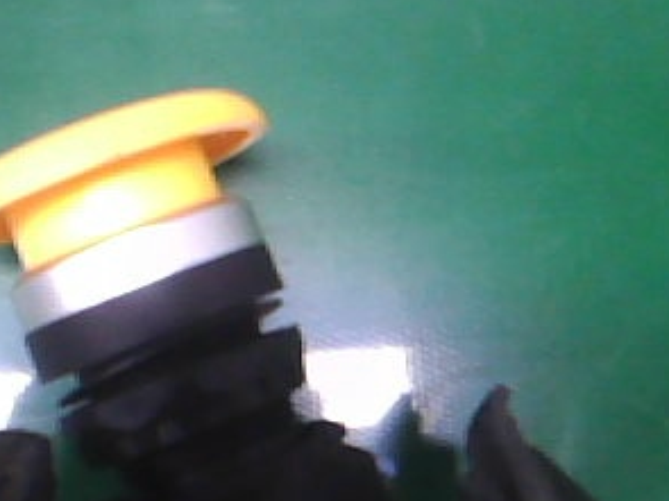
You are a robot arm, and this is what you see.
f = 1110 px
Prompt: Report the depth value at the spot at pixel x=368, y=400.
Response: 0.143 meters

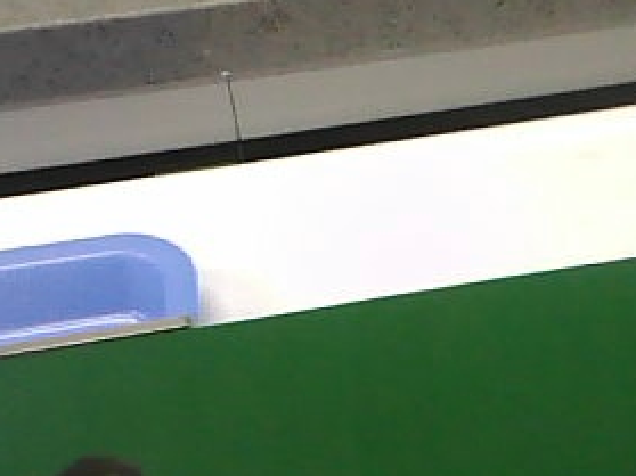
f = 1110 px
Prompt: Report the depth value at the spot at pixel x=261, y=67.
Response: 0.555 meters

